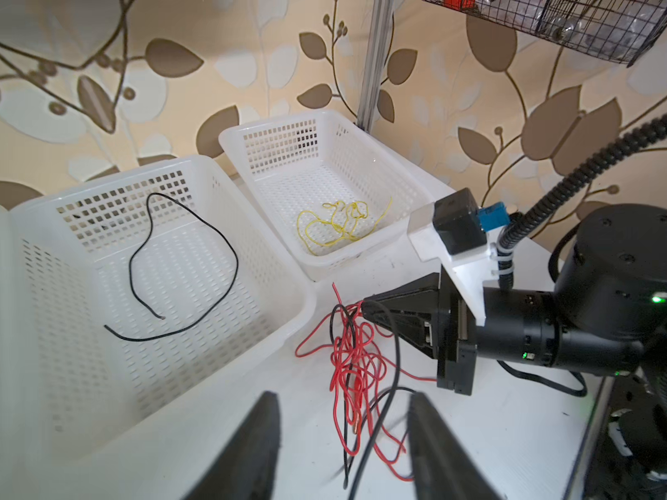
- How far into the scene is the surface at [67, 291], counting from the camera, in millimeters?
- 373 mm
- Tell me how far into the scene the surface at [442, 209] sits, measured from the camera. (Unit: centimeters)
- 18.9 cm
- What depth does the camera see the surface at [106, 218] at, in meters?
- 0.433 m
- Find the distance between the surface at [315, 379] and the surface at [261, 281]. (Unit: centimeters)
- 15.3 cm
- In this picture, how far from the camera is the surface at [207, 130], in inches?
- 21.7 in
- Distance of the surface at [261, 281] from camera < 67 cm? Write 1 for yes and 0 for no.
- 1
